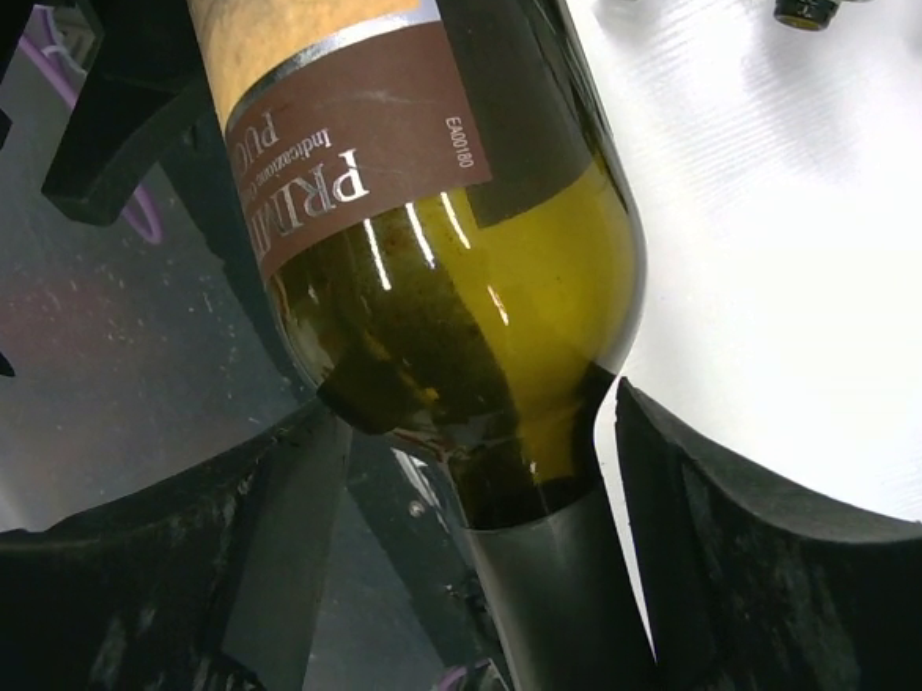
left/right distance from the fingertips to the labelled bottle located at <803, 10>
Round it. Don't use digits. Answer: fifteen centimetres right
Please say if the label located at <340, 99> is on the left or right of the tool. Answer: left
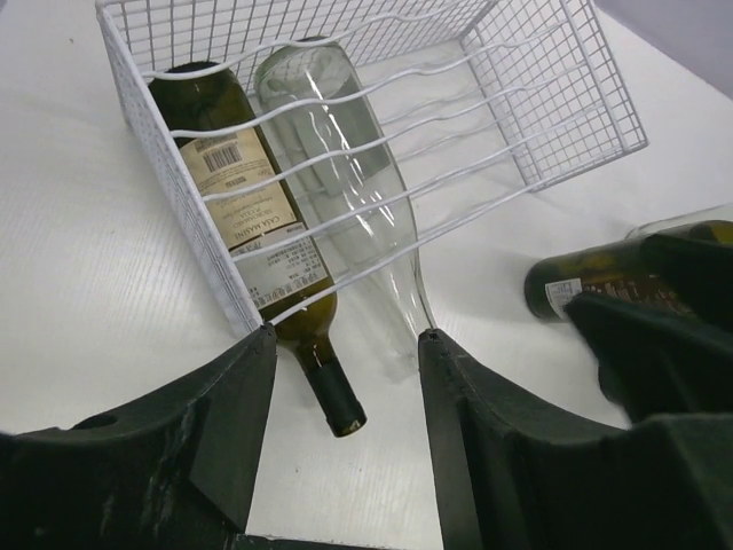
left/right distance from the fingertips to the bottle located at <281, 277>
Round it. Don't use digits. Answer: six centimetres left
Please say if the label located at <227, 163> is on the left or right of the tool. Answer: left
